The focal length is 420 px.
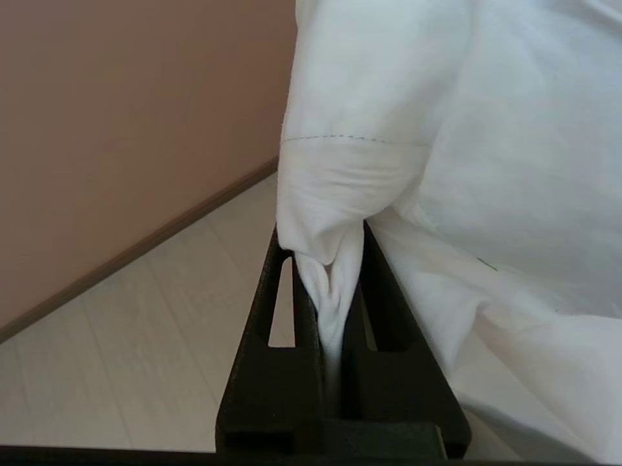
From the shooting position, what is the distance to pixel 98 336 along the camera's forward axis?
1054 millimetres

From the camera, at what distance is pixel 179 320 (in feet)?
3.43

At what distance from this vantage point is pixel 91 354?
1.03m

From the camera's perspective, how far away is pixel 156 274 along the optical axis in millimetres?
1128

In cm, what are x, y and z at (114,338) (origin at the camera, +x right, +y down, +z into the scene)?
(-50.8, 27.4, 104.5)

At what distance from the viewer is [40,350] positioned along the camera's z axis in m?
1.06

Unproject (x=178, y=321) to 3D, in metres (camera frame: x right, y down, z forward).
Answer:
(-0.337, 0.226, 1.043)

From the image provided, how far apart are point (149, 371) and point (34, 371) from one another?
32.9 cm

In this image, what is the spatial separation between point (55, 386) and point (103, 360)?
135 mm

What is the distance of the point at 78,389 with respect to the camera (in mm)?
983

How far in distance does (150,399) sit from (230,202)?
22.06 inches

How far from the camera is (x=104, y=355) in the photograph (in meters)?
1.02

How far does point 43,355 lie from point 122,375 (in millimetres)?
255

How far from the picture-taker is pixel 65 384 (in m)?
1.00
